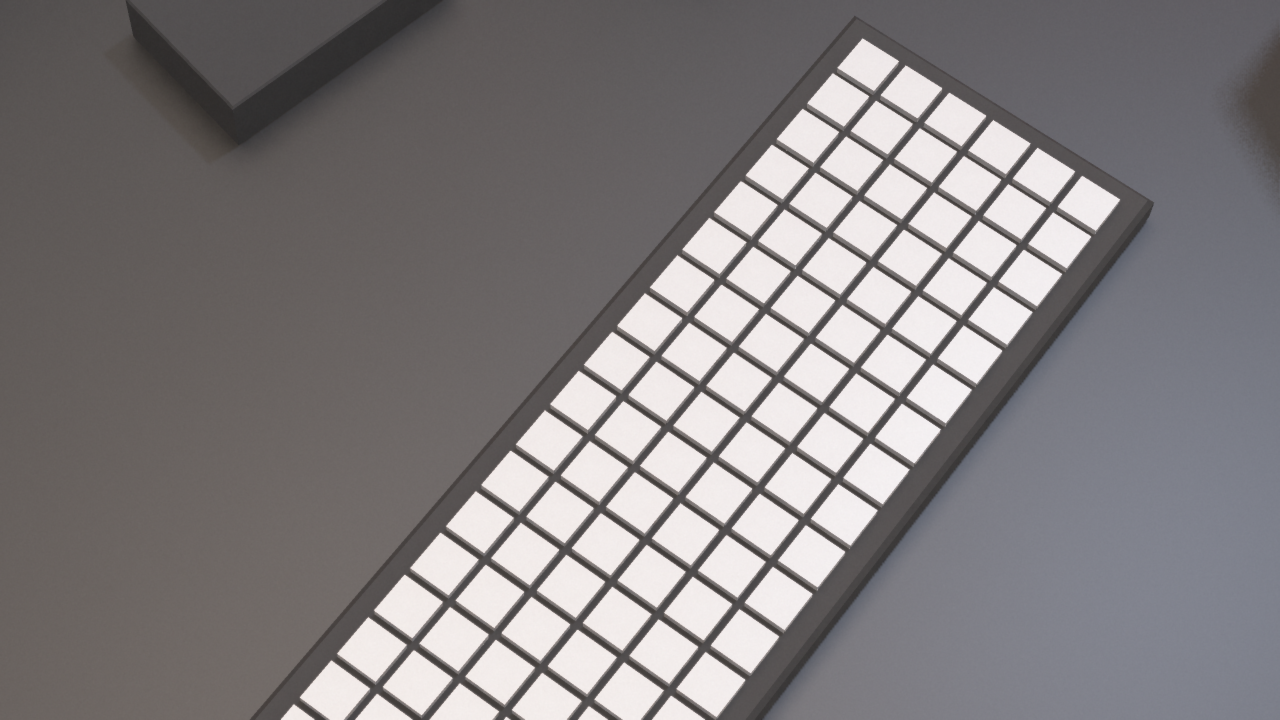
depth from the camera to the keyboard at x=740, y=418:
102 centimetres
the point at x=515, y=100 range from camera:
109 centimetres
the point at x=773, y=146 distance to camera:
107 centimetres
